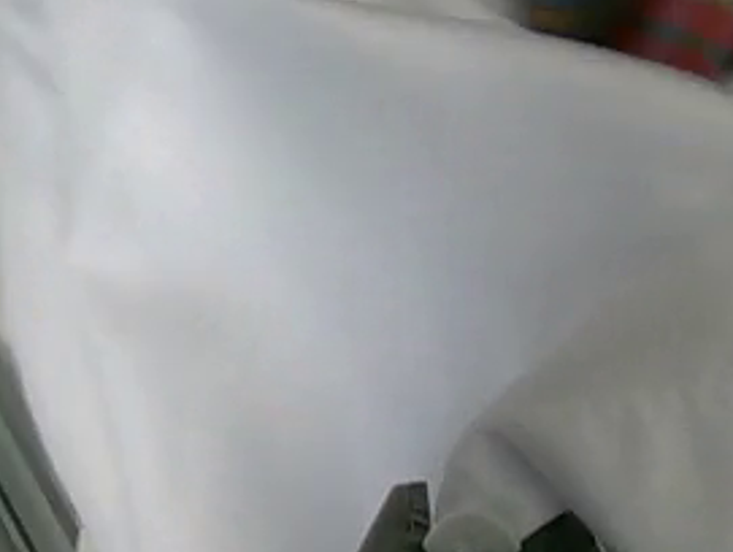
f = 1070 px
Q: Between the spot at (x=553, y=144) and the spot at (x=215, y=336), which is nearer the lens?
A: The spot at (x=553, y=144).
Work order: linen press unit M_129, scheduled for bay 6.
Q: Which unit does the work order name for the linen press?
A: The work order names unit M_129.
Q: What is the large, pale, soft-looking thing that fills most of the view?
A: White fabric
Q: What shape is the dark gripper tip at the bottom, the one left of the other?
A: It is a wedge that narrows toward its top.
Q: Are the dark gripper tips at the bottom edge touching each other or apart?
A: Apart
